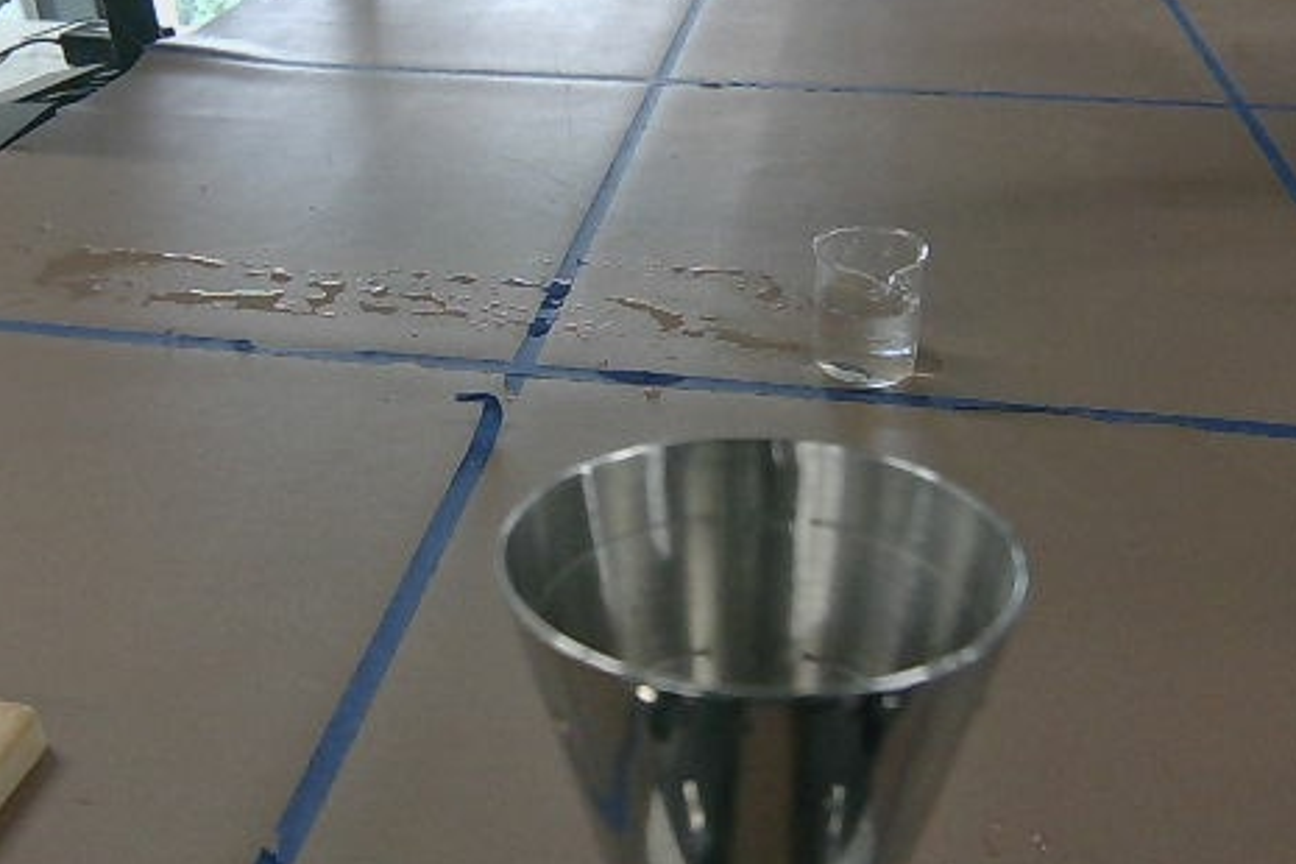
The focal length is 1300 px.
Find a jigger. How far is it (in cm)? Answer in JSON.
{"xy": [745, 781], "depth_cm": 18.4}
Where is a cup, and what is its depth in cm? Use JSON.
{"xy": [876, 327], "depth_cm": 58.2}
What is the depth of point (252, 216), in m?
0.74
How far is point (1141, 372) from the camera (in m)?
0.58
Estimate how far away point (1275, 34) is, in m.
1.02
